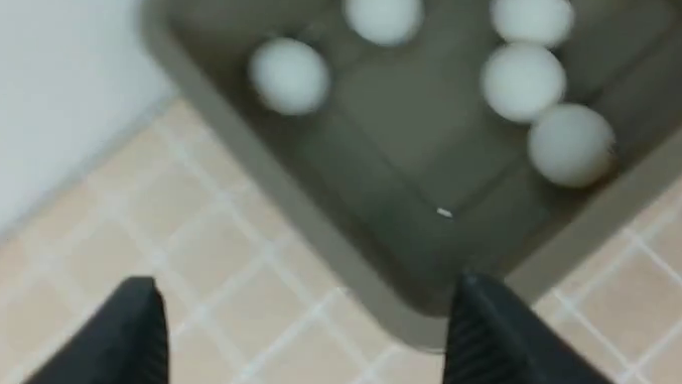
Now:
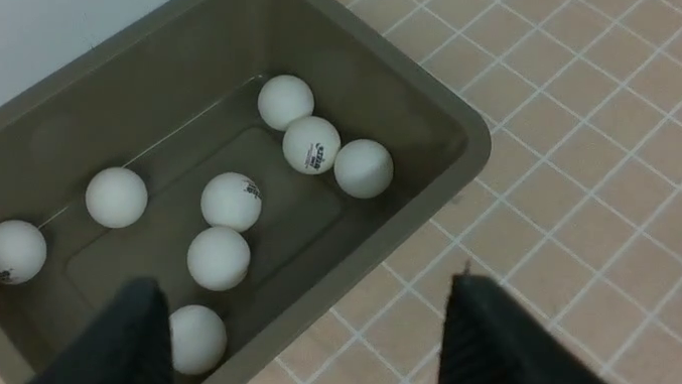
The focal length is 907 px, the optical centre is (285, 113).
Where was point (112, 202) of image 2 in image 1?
[379, 14]
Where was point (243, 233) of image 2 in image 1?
[554, 50]
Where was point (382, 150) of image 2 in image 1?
out of view
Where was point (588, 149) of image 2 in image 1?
out of view
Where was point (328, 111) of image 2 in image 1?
out of view
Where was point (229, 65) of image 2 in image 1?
out of view
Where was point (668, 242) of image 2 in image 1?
out of view
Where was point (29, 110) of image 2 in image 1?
out of view
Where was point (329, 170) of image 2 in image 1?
out of view
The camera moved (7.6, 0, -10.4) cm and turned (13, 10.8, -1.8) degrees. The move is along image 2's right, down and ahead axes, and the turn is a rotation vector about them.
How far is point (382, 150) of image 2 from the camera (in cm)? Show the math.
Match in image 1: out of view, so can't triangulate
Depth by eye: about 61.5 cm
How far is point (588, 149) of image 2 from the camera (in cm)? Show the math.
Match in image 1: out of view, so can't triangulate
Depth by eye: about 65.8 cm
